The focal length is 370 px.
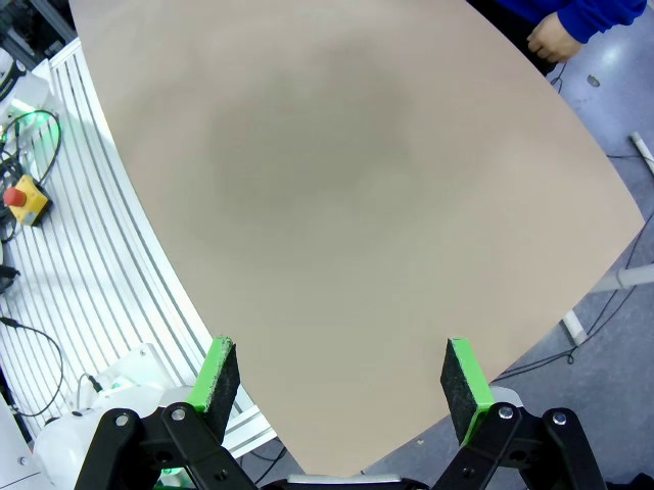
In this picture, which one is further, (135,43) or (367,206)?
(135,43)

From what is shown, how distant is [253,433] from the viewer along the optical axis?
53.2 cm

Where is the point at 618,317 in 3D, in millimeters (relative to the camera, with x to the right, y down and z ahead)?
(1249, 278, 1221)

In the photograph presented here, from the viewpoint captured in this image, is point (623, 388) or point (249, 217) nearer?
point (249, 217)

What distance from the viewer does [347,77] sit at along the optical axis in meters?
0.47

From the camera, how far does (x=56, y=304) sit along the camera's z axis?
582mm

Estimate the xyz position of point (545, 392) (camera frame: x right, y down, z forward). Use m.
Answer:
(0.846, 0.542, 1.197)

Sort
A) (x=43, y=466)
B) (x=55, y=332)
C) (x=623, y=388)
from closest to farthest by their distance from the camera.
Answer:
(x=43, y=466) → (x=55, y=332) → (x=623, y=388)

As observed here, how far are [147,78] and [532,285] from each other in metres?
0.63

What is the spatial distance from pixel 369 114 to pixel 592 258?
360 mm

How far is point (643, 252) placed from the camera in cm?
127.9

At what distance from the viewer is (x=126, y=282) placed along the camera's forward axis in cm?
58.3

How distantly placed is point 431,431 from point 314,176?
1.13 m

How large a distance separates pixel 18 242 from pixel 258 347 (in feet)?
2.13

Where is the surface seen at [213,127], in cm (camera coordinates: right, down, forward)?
(-15.5, -17.0, 46.3)

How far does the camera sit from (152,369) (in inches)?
21.37

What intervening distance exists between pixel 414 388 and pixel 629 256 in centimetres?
155.7

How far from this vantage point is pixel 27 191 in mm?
564

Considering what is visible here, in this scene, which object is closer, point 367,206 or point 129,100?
point 367,206

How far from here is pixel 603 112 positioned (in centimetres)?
142.0

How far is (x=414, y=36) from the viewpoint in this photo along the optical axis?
478 millimetres

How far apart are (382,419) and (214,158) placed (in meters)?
0.38

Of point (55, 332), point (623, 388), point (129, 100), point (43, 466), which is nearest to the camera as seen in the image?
point (43, 466)
